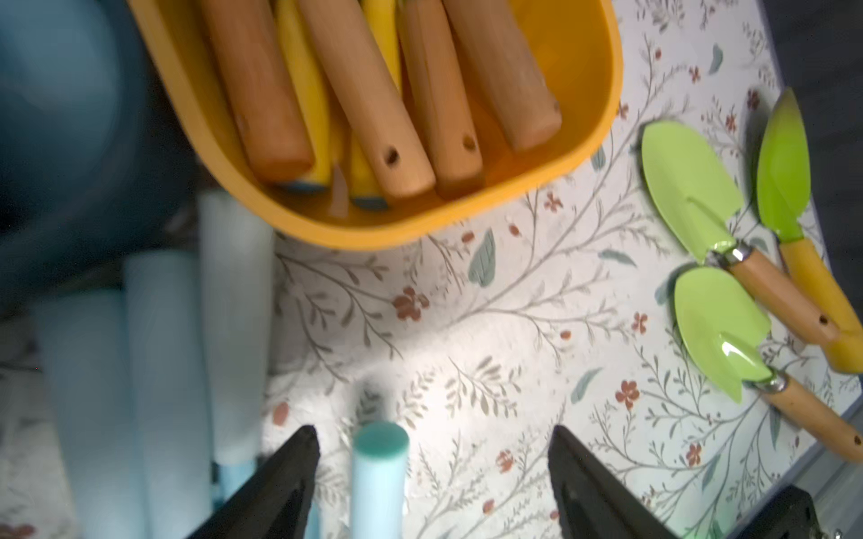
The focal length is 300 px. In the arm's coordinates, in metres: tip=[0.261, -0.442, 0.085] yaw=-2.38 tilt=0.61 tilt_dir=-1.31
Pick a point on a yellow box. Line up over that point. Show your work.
Yellow box: at (571, 30)
Spot straight below the gripper: (389, 376)
Gap right in the image ≈ 0.067 m
Gap up in the image ≈ 0.149 m
Image right, in the arm's axes = (cos(yaw), sin(yaw)) = (cos(-2.38), sin(-2.38)) = (-0.724, -0.690)
Image up, in the arm's axes = (-sin(yaw), cos(yaw)) = (0.690, -0.724)
Move = gap right · image right + gap up · image up = 0.067 · (-0.724, -0.690) + 0.149 · (0.690, -0.724) = (0.054, -0.154) m
Target = tip + move = (0.261, -0.442) + (0.054, -0.154) = (0.315, -0.596) m
Length of the move = √(0.054² + (-0.154)²) = 0.163 m
Lined up before moving (within 0.02 m)? 0.163 ≥ 0.02, so no
